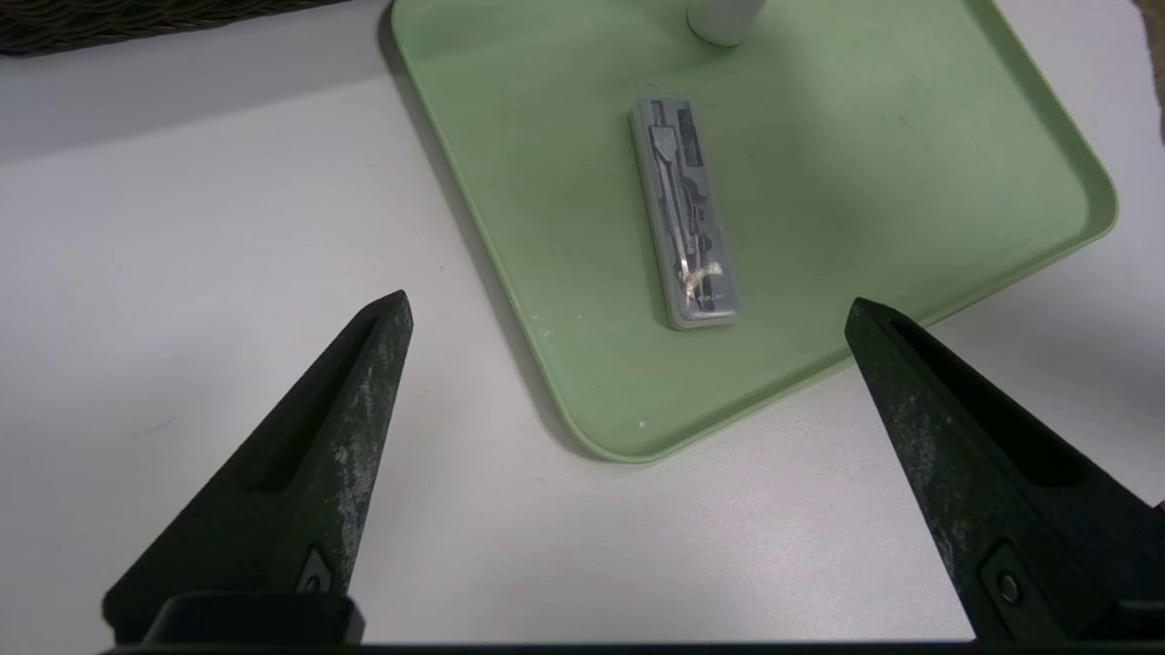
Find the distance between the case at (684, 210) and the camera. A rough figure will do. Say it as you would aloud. Twenty-nine centimetres
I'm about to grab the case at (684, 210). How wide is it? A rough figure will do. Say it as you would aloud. Three centimetres
